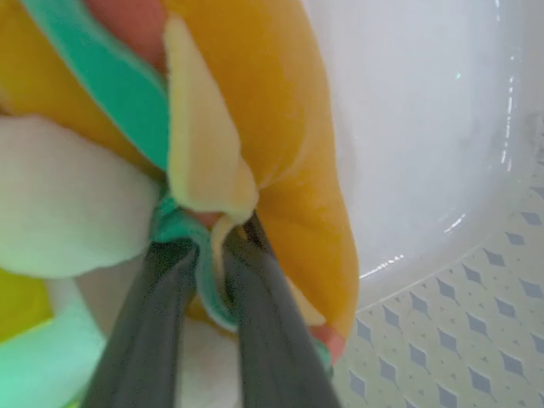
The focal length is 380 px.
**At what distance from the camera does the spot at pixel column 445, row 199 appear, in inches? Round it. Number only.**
6

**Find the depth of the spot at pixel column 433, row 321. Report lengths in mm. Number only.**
152

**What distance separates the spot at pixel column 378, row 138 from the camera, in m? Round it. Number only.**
0.13

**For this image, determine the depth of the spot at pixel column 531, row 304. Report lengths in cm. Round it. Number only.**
14

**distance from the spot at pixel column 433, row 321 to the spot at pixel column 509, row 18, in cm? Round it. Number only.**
11

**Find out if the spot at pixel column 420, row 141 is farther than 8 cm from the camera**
yes

